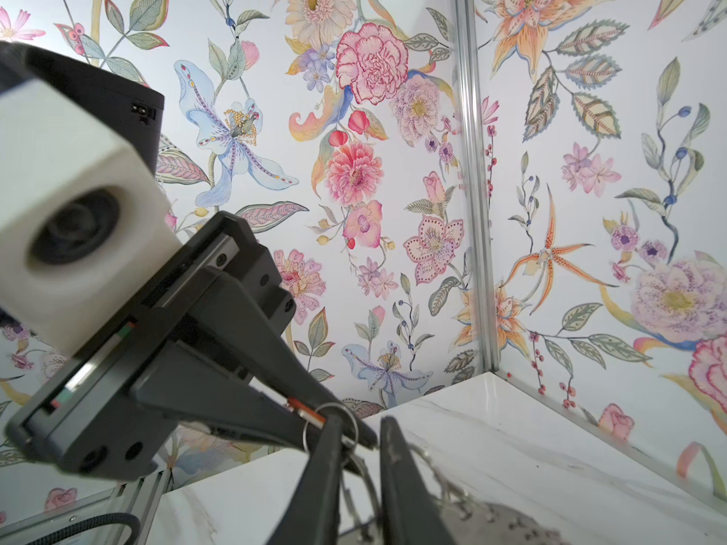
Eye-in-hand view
Along the camera's viewing axis, the spot at column 123, row 468 is 11 centimetres out.
Along the camera's viewing axis, the spot at column 465, row 214 is 74 centimetres out.
Along the camera's viewing axis, the spot at column 553, row 372 is 65 centimetres out.
Along the camera's viewing axis, the spot at column 418, row 501 is 6 centimetres out.
Along the camera's viewing axis, the spot at column 607, row 455 is 50 centimetres out.
Along the camera's viewing axis, the spot at column 418, row 144 is 68 centimetres out.
